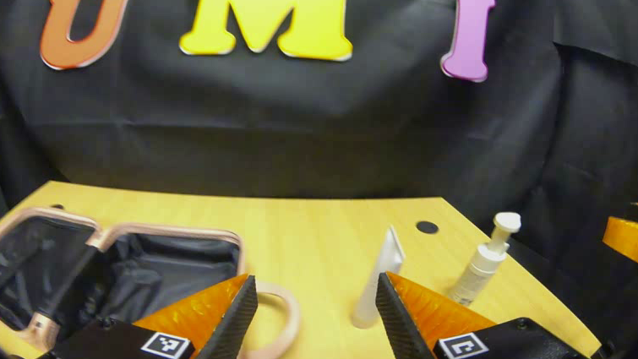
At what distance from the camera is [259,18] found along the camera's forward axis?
402 mm

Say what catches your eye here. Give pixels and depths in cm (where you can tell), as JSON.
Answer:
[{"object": "white pump bottle", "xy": [484, 261], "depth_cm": 25.5}, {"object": "small peach-pink hard-shell suitcase", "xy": [107, 270]}, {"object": "white squeeze tube", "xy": [367, 307], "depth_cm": 26.4}]

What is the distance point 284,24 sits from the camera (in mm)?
416

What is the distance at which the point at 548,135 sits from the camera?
0.575 meters

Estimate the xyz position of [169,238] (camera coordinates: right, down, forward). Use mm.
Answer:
(-212, 98, 331)

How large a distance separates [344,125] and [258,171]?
0.206 m

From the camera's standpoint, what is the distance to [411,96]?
1.688 ft

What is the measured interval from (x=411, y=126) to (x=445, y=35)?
0.253 meters

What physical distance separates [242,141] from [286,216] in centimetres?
18.8

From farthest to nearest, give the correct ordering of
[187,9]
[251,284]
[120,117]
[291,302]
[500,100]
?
[500,100] → [120,117] → [187,9] → [291,302] → [251,284]

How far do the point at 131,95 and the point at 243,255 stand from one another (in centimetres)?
42.7

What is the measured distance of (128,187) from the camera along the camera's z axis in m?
0.506

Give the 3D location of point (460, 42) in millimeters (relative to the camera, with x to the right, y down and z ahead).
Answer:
(318, -345, 468)

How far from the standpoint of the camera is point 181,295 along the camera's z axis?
0.285 meters

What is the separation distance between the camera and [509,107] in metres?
0.560

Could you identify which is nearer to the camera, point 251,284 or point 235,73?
point 251,284

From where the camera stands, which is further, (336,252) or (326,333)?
(336,252)

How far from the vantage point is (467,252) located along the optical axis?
0.434 m
